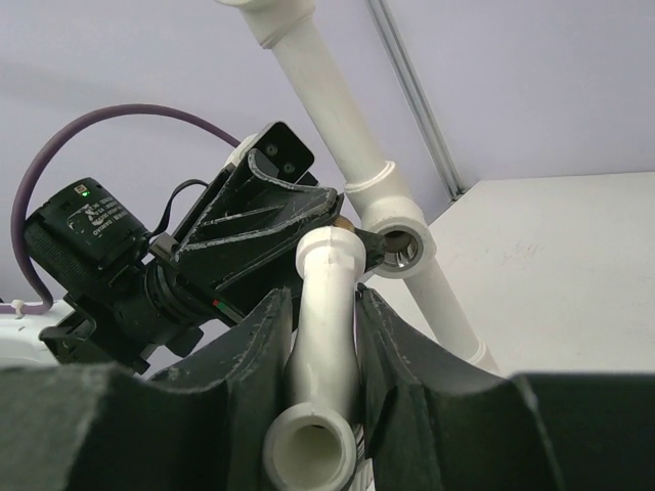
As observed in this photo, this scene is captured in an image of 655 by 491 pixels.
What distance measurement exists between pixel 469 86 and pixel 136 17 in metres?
0.62

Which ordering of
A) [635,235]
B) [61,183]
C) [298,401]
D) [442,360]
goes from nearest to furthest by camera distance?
1. [442,360]
2. [298,401]
3. [635,235]
4. [61,183]

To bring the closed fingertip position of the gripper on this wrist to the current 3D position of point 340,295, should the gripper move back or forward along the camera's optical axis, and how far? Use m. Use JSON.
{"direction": "back", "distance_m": 0.021}

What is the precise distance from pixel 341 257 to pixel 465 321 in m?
0.17

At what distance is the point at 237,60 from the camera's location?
708mm

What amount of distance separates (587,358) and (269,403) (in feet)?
1.48

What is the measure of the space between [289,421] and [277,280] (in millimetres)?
95

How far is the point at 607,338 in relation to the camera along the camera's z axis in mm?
437

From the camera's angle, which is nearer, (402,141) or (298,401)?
(298,401)

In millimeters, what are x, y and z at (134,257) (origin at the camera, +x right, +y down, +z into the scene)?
(-129, 4, 265)

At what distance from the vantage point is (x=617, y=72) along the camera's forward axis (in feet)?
1.97

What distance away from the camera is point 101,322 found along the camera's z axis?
0.907 ft

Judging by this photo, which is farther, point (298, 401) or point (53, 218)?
point (53, 218)

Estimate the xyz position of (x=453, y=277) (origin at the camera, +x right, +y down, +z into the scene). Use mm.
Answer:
(213, 45, 677)

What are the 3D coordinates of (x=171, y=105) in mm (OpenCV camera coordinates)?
(-264, -244, 666)

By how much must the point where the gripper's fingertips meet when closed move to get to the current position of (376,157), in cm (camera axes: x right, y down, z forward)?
(2.8, -7.1, 7.6)

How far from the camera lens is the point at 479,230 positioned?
0.76 metres

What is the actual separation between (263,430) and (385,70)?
3.043 ft

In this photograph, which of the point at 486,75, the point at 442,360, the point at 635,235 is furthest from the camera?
the point at 486,75

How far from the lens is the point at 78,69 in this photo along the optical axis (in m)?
0.59

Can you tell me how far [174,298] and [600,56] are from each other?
2.318 ft

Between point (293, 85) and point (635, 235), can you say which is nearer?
point (293, 85)

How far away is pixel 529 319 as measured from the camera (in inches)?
20.28

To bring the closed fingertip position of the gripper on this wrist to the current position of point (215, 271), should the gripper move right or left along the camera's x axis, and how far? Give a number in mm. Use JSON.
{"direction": "left", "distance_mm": 51}

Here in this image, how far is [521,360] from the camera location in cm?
46.9

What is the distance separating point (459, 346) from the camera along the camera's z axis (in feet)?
0.92

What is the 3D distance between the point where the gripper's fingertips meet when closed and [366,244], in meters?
0.03
